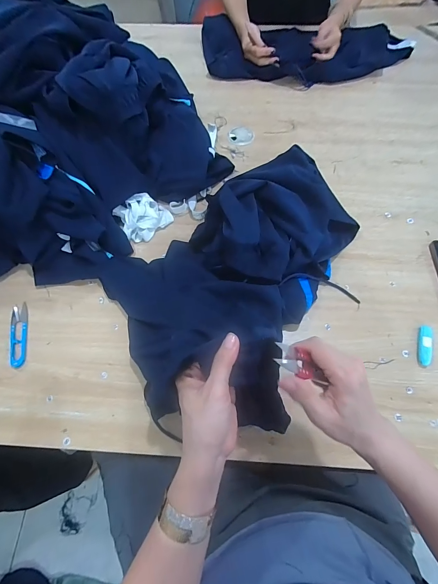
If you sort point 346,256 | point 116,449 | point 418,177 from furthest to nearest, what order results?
1. point 418,177
2. point 346,256
3. point 116,449

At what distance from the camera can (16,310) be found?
53.5 centimetres

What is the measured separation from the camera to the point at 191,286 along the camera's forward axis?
1.661 ft

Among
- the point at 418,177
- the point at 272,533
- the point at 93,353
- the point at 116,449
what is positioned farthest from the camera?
the point at 418,177

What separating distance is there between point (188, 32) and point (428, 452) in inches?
45.66

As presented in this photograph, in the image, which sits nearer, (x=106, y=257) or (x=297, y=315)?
(x=297, y=315)

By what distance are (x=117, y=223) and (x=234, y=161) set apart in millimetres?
303

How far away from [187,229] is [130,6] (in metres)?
1.729

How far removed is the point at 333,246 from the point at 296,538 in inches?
17.76

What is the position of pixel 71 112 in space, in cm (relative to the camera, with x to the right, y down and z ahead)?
(-24.7, -30.1, 48.4)

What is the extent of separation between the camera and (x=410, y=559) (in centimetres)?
37.8

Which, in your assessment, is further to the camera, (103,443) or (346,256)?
(346,256)

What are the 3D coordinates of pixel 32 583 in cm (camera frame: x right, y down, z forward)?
(-60.2, 94.4, 93.6)

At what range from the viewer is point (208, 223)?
551 millimetres

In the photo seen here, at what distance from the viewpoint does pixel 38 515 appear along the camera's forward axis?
1.025 m

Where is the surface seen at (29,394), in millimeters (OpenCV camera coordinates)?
(-312, 170, 477)

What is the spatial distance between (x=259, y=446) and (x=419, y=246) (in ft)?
1.591

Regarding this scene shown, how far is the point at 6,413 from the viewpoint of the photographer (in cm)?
46.6

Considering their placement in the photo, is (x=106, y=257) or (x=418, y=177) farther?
(x=418, y=177)

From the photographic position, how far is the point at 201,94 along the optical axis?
763 millimetres

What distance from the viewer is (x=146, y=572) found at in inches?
10.06

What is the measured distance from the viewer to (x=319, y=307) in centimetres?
52.7

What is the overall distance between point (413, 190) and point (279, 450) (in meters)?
0.590
